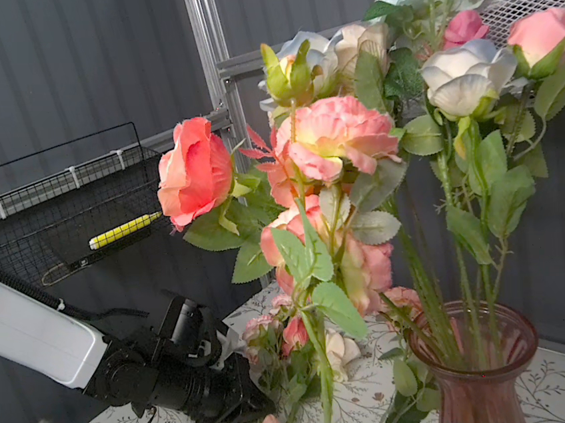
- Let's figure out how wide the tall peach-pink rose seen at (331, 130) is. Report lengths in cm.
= 4.3
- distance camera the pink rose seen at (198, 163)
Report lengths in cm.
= 31.3
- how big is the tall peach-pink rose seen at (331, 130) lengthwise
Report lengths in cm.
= 6.7
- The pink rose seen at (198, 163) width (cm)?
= 5.7
